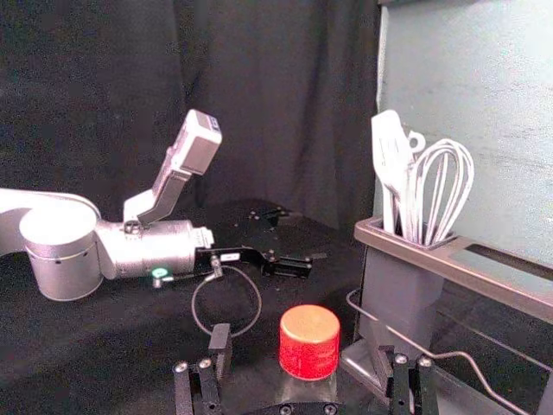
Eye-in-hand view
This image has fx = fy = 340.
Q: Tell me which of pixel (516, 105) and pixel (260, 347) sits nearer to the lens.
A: Pixel (260, 347)
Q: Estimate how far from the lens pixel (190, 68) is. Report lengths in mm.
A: 717 millimetres
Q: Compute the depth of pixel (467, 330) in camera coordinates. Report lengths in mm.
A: 424 millimetres
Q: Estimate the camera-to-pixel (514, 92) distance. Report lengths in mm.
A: 661 millimetres
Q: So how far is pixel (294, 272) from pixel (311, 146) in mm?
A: 563 millimetres
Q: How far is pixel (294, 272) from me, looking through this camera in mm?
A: 388 millimetres
